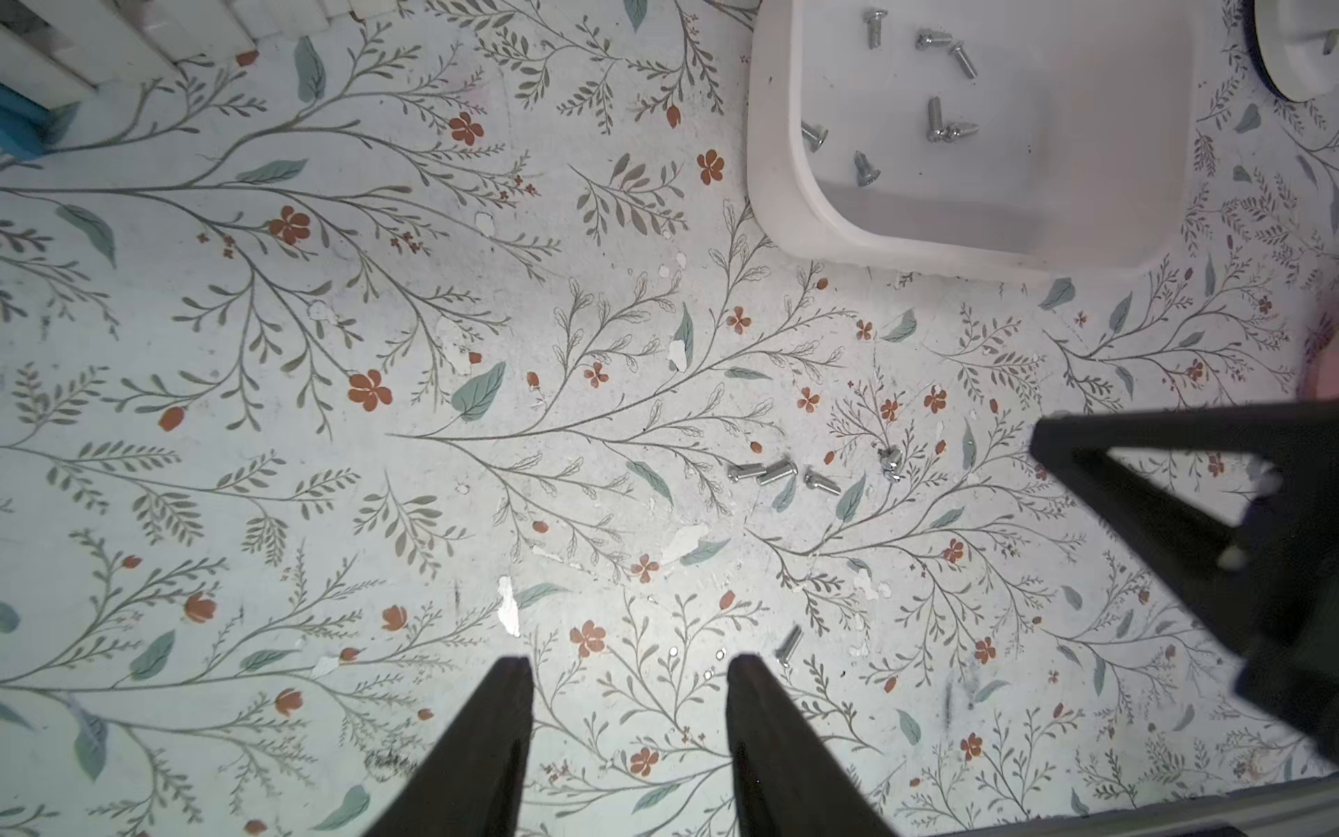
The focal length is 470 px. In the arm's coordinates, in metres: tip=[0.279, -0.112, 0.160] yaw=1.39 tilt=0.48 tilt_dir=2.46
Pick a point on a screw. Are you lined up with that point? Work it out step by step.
Screw: pixel (927, 39)
Spot straight below the gripper: (566, 505)
Offset right in the picture ≈ 0.212 m
Offset up in the picture ≈ 0.246 m
Picture right, in the arm's axes = (cos(yaw), sin(yaw)) = (cos(1.39), sin(1.39)) = (0.180, 0.984)
Picture up, in the arm's axes = (-sin(yaw), cos(yaw)) = (-0.984, 0.180)
Move = offset right × picture right + offset up × picture up = 0.212 × (0.180, 0.984) + 0.246 × (-0.984, 0.180) = (-0.204, 0.253) m
Goal = tip + move = (0.279, -0.112) + (-0.204, 0.253) = (0.075, 0.141) m
Distance to move = √((-0.204)² + 0.253²) = 0.325 m
Lined up (within 0.02 m)? 0.325 ≥ 0.02, so no
